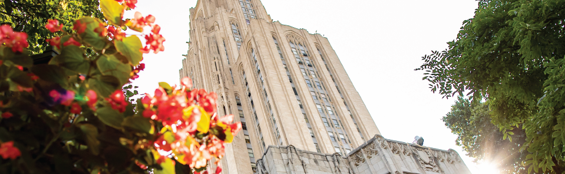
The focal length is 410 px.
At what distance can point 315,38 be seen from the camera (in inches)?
2470

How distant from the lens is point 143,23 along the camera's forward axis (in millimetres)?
3435

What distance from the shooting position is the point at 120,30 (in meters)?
3.54

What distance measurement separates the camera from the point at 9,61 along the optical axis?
2836 mm

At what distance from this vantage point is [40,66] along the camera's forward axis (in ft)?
9.52

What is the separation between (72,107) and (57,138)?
0.22 metres

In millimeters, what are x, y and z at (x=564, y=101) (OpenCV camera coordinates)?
(6538, 329, 9486)

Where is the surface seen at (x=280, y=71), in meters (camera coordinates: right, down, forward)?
(-0.20, -1.88, 51.03)

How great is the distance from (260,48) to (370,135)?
758 inches

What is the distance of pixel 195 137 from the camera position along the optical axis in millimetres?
3245

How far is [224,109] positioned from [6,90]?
181 feet

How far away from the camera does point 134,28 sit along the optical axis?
3.38 meters

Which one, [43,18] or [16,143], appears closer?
[16,143]

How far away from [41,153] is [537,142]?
11371 millimetres

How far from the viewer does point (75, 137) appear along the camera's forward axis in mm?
2731

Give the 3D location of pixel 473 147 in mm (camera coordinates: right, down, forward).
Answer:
(13363, 4195, 28619)

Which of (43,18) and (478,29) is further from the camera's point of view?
(478,29)

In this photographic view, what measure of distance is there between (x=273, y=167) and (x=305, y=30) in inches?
1752

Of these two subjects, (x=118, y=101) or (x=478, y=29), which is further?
(x=478, y=29)

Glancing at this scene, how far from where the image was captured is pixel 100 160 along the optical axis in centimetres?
284

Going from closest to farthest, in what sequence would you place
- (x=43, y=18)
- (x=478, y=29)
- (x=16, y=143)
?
(x=16, y=143), (x=43, y=18), (x=478, y=29)

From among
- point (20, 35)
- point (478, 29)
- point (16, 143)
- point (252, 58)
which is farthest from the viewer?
point (252, 58)

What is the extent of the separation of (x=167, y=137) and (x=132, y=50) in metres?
0.73
